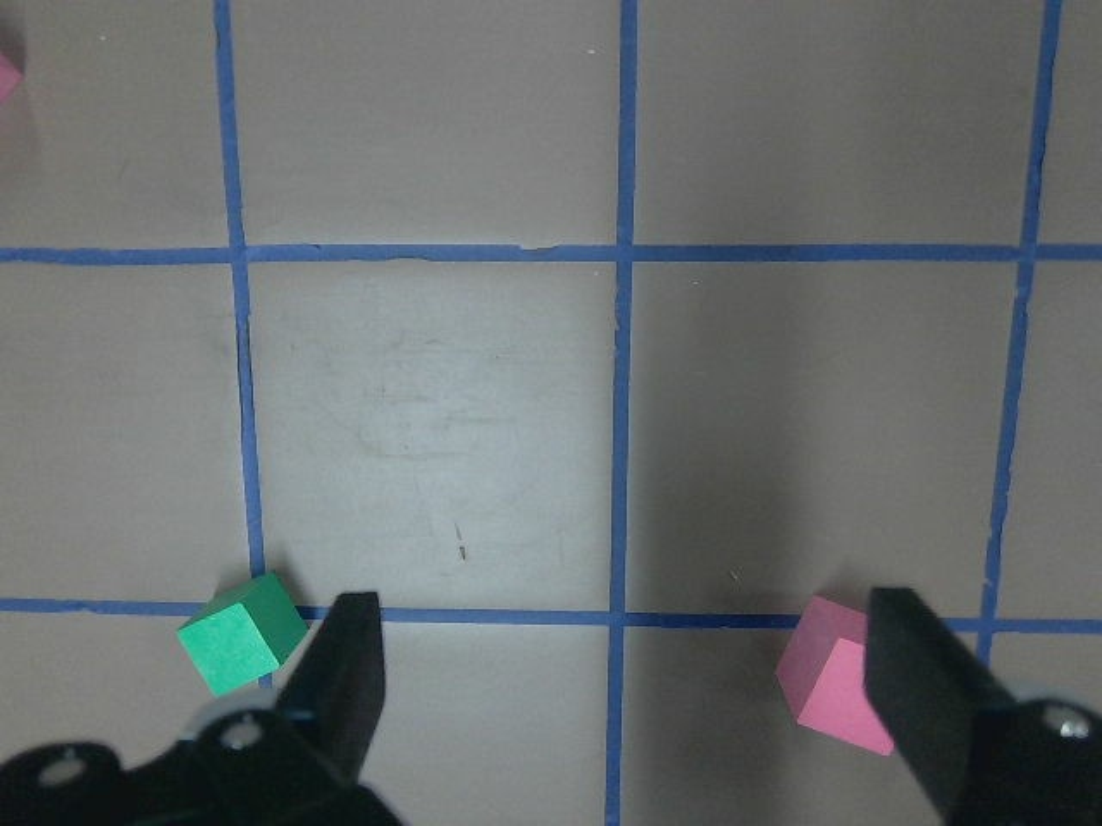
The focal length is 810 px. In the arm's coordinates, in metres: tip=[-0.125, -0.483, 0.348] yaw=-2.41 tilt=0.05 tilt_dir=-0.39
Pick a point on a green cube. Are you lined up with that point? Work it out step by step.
Green cube: pixel (247, 632)
Where the gripper would land: (609, 383)
Gap right in the picture ≈ -0.224 m
Gap up in the picture ≈ -0.147 m
Picture right, in the arm's axes = (cos(yaw), sin(yaw)) = (cos(-2.41), sin(-2.41)) = (-0.744, -0.668)
Picture up, in the arm's axes = (-sin(yaw), cos(yaw)) = (0.668, -0.744)
Move = gap right × picture right + gap up × picture up = -0.224 × (-0.744, -0.668) + (-0.147) × (0.668, -0.744) = (0.068, 0.259) m
Target = tip + move = (-0.125, -0.483) + (0.068, 0.259) = (-0.057, -0.224) m
Length of the move = √(0.068² + 0.259²) = 0.268 m
Lined up (within 0.02 m)? 0.268 ≥ 0.02, so no
